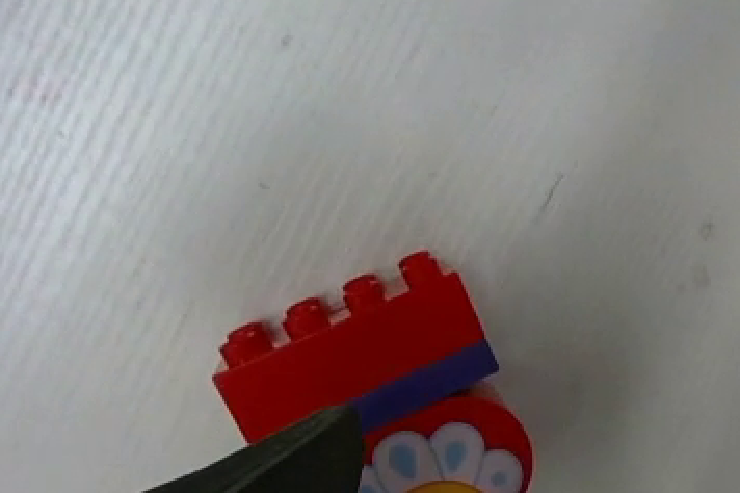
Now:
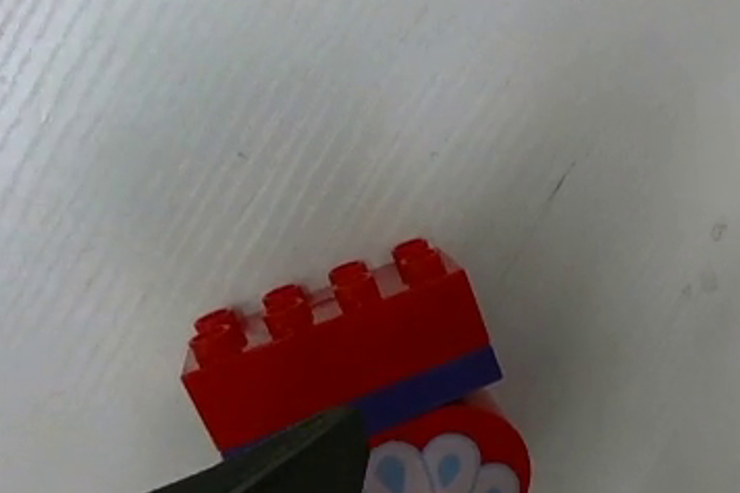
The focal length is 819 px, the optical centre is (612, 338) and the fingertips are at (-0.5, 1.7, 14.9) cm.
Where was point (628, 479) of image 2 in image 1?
[638, 467]
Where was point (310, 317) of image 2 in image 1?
[326, 322]
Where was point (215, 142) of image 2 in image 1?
[240, 177]
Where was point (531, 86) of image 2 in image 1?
[517, 107]
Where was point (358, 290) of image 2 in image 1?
[365, 295]
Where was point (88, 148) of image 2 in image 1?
[133, 189]
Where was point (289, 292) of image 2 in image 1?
[308, 303]
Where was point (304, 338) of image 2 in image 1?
[318, 339]
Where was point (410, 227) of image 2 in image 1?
[415, 241]
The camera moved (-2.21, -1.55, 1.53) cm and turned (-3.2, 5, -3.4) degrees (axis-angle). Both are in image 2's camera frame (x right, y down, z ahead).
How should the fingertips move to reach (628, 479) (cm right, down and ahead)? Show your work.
Same point in image 1: (638, 467)
Lens distortion: small
With the camera's turn undone = (638, 467) rotated by (3.2, -5, 3.4) degrees = (560, 420)
Parallax in x = 560 − 628 = -68 px
Pixels from centre = 560 − 612 = -52 px
Depth = (focal length × move right − pixels from centre × move ahead) / parallax = (819 × (-2.21) − (-52) × 1.53) / (-68) = (-1809.99 − (-79.56)) / (-68) = -1730.43 / (-68) = 25.4 cm
Right of the camera = (x − centre x) × depth / focal length = (628 − 612) × 25.4 / 819 = 0.5 cm
Down from the camera = (y − centre y) × depth / focal length = (479 − 338) × 25.4 / 819 = 4.4 cm
From the fingertips = (right, down, depth) − fingertips = (0.5, 4.4, 25.4) − (-0.5, 1.7, 14.9) = (1.0, 2.7, 10.5) cm
Would the fingertips close on that exact spot? no
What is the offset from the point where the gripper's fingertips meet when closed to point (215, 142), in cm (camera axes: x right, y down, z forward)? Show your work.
Same point in image 1: (240, 177)
Lens distortion: small
With the camera's turn undone = (240, 177) rotated by (3.2, -5, 3.4) degrees = (156, 95)
Parallax in x = 156 − 215 = -59 px
Pixels from centre = 156 − 612 = -456 px
Depth = (focal length × move right − pixels from centre × move ahead) / parallax = (819 × (-2.21) − (-456) × 1.53) / (-59) = (-1809.99 − (-697.68)) / (-59) = -1112.31 / (-59) = 18.9 cm
Right of the camera = (x − centre x) × depth / focal length = (215 − 612) × 18.9 / 819 = -9.2 cm
Down from the camera = (y − centre y) × depth / focal length = (142 − 338) × 18.9 / 819 = -4.5 cm
From the fingertips = (right, down, depth) − fingertips = (-9.2, -4.5, 18.9) − (-0.5, 1.7, 14.9) = (-8.7, -6.2, 4.0) cm
Would the fingertips close on that exact spot? no
